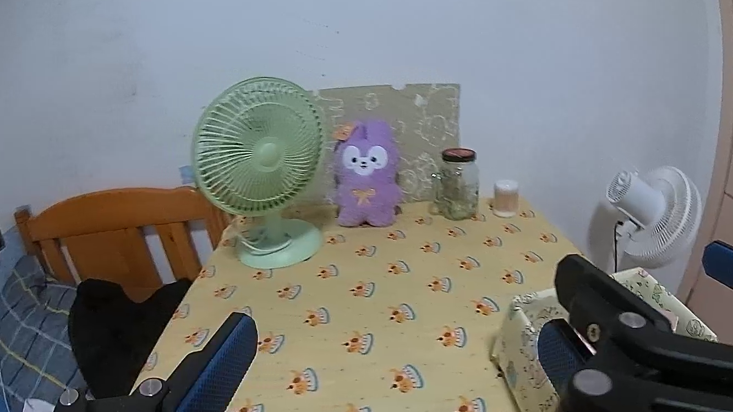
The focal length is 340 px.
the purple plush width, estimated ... 12.4 centimetres
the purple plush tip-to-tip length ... 22.5 centimetres
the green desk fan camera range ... 45.2 centimetres
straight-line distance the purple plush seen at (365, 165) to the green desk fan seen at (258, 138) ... 26.8 centimetres
